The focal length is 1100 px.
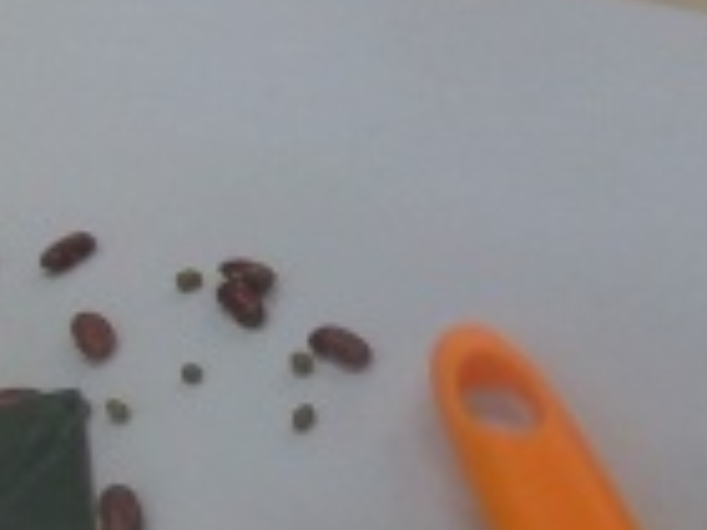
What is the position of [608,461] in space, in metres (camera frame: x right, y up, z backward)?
(0.051, -0.039, -0.214)

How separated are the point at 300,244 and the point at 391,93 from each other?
2.97 inches

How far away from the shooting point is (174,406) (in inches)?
9.34

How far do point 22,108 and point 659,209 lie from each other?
7.50 inches

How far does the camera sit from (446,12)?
1.215 feet

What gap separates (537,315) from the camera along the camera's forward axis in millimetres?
250

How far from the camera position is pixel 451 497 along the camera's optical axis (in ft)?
0.691

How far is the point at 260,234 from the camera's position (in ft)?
0.930

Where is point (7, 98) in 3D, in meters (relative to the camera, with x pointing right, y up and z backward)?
(-0.104, 0.050, -0.349)

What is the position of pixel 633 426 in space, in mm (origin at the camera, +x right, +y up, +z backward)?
(58, -33, -221)

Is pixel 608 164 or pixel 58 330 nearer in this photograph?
pixel 58 330

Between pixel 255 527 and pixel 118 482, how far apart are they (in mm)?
31

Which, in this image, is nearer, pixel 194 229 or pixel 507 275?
pixel 507 275

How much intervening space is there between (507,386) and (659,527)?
0.149 feet

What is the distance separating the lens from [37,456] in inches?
3.36

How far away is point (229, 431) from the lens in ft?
0.755

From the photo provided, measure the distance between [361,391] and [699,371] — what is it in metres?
0.073

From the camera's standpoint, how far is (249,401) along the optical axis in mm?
237

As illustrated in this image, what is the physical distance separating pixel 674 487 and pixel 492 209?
0.098m

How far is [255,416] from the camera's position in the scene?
0.764 ft
